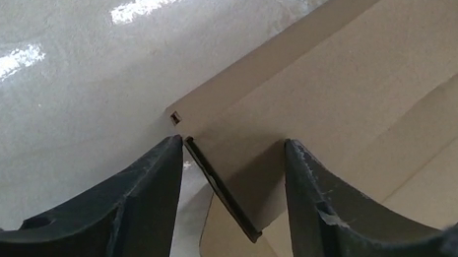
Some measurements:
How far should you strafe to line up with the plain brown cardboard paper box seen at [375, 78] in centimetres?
5.9 cm to the right.
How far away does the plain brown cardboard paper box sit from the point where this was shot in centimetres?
Roughly 16.0 cm from the viewpoint.
